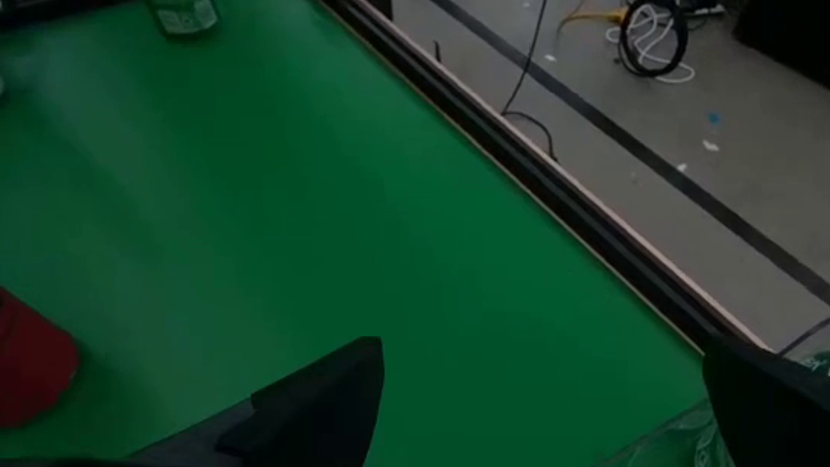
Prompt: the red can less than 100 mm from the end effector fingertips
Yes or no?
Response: No

